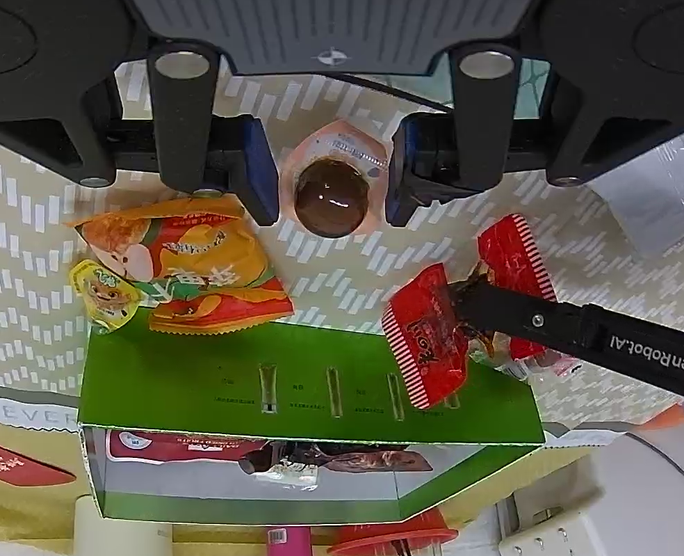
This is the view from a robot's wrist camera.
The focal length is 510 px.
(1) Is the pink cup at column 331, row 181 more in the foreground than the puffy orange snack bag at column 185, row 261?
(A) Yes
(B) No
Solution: A
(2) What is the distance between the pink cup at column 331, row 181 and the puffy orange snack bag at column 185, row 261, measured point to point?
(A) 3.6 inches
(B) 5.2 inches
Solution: A
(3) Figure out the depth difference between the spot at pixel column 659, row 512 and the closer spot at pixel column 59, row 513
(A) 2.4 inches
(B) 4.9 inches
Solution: B
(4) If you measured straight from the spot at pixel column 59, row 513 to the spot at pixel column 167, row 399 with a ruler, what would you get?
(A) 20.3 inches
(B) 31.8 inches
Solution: A
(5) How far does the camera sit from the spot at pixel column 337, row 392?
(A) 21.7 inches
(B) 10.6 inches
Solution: B
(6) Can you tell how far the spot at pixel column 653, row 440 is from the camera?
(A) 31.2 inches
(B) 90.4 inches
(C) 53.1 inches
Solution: A
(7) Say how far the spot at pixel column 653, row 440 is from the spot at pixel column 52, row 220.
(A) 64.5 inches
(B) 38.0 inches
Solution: B
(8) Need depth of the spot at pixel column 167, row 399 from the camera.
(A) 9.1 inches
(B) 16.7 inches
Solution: A
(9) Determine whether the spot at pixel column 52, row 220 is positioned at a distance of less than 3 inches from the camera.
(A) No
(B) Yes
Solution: A
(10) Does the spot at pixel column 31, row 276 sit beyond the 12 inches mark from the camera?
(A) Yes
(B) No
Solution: B
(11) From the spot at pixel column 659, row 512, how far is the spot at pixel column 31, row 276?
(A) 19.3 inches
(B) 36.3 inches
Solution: B
